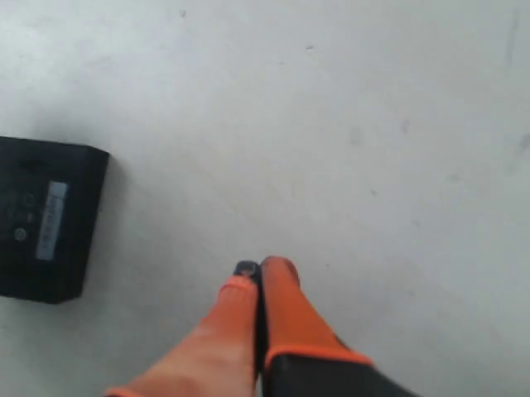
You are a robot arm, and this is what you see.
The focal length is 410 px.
Along the tool's pointing axis, how far past the tip is the pale barcode label?
A) 87 mm
B) 47 mm
Answer:
A)
Are you pointing at the pale barcode label closely enough that the miss is under 40 mm?
A) No
B) Yes
Answer:
A)
